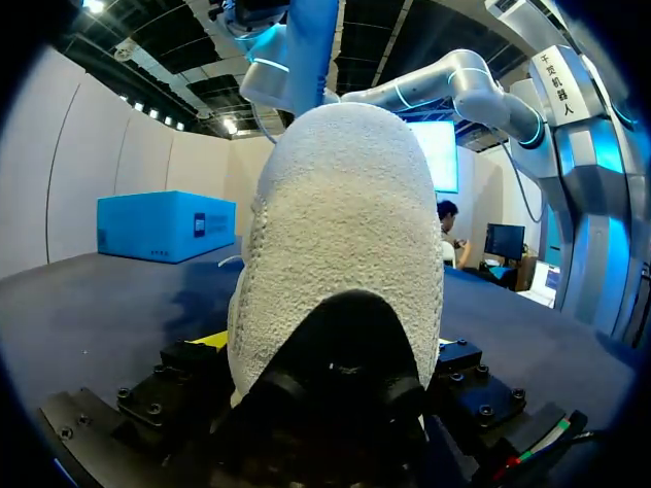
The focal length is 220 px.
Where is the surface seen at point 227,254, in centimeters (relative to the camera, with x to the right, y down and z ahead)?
(-24.0, 2.6, 49.4)

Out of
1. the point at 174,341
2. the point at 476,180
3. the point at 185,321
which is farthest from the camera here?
the point at 476,180

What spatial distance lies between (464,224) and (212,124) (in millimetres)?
5958

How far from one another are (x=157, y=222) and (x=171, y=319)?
0.922 feet

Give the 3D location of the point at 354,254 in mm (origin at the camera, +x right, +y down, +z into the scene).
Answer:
(9, 3, 65)

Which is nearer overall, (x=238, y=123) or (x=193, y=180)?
(x=193, y=180)

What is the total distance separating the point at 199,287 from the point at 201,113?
600.2 centimetres

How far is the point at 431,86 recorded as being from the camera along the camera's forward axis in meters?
0.379

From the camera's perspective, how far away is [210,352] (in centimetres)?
7.4

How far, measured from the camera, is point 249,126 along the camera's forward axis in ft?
16.234

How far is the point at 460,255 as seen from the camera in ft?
5.615

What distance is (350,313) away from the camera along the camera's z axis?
5.8cm

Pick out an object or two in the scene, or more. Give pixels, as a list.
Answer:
- shoe (345, 223)

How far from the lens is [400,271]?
2.53 inches

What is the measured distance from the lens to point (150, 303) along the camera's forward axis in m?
0.176

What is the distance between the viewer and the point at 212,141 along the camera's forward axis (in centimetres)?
227.9

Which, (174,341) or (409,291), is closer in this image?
(409,291)

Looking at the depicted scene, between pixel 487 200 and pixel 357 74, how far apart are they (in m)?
3.925
